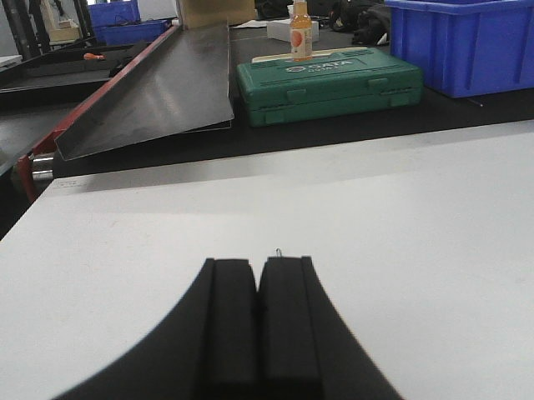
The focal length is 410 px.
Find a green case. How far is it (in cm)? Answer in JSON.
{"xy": [359, 79], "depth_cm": 77.7}
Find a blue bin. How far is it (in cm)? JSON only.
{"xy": [471, 49], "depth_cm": 77.2}
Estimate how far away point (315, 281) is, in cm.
10.5
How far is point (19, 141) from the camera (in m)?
1.210
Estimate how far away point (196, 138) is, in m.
0.795
